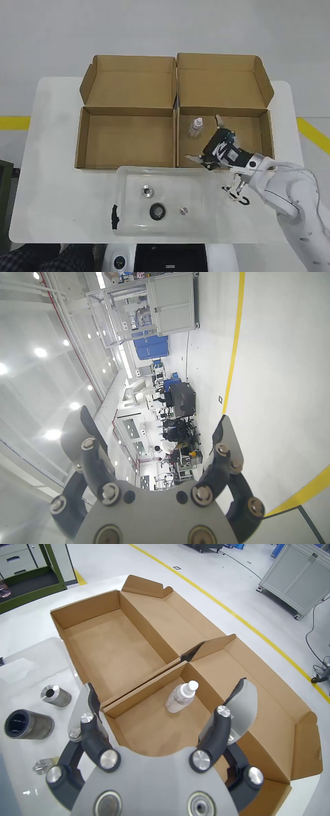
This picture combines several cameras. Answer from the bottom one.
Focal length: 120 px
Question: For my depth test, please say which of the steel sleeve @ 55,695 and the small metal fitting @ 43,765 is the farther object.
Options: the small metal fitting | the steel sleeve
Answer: the steel sleeve

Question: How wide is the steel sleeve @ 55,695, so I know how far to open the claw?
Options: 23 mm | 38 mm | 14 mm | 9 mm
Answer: 38 mm

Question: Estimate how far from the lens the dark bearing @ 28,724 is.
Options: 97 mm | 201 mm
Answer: 201 mm

